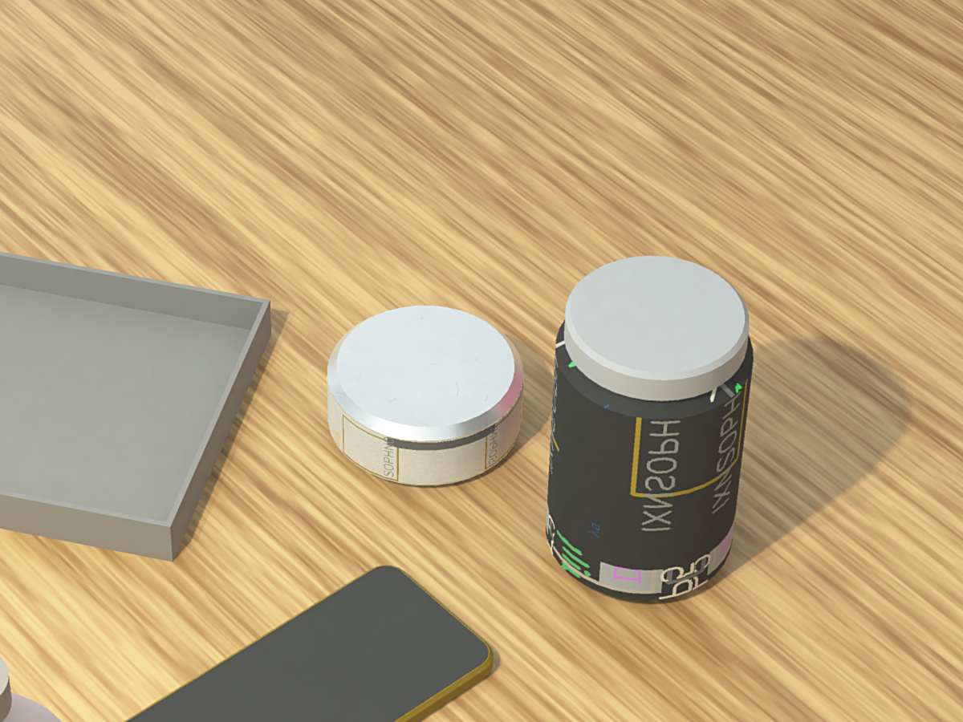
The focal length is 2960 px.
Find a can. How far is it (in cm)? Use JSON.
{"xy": [424, 395], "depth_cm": 126.4}
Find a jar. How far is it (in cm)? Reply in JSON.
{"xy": [648, 427], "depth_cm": 115.2}
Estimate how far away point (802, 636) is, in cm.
121.5
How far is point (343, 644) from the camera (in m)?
1.195
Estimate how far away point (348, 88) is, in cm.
147.5
